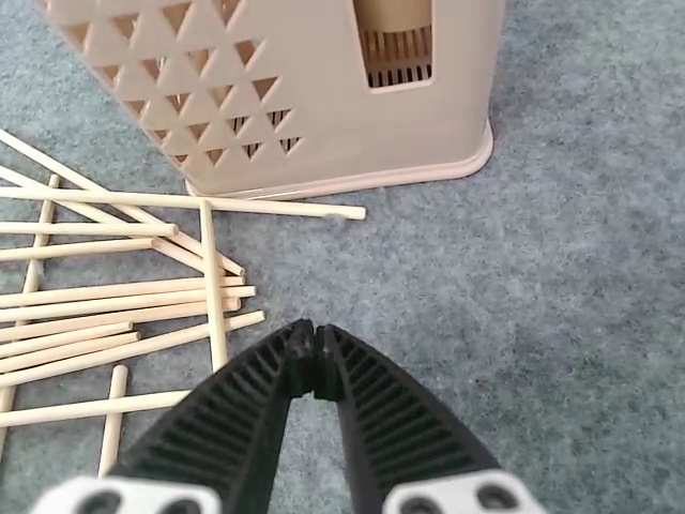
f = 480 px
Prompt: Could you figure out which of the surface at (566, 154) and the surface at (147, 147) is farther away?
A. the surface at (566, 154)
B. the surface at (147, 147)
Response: B

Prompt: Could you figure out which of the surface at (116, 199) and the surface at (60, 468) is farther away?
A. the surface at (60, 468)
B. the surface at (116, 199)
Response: B

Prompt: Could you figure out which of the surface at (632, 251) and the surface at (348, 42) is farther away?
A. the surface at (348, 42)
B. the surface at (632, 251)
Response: B

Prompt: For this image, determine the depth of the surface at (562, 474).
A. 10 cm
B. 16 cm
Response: B

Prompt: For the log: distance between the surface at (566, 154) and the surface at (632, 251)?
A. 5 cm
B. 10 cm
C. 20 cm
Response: A

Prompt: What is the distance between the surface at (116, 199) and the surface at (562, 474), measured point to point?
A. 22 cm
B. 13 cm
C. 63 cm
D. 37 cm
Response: A

